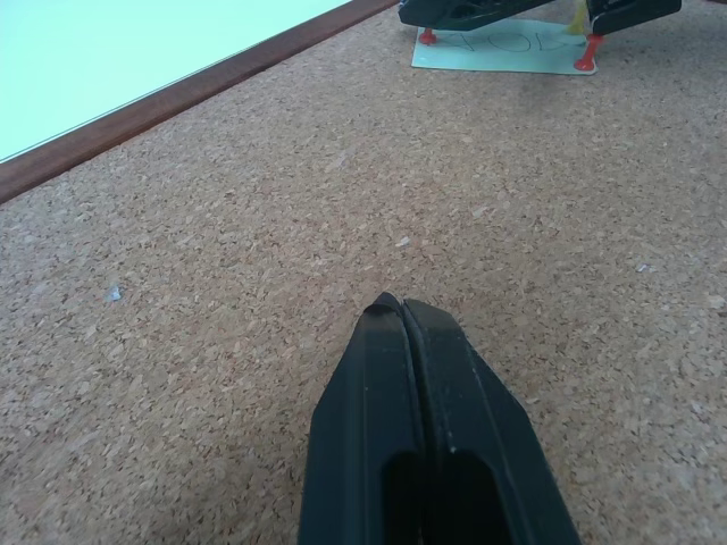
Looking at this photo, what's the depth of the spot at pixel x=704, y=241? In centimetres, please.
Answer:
11.8
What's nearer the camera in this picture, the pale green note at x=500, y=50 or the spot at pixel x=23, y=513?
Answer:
spot at pixel x=23, y=513
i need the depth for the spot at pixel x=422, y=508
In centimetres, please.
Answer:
6.2
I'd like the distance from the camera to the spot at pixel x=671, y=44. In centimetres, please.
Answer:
18.8
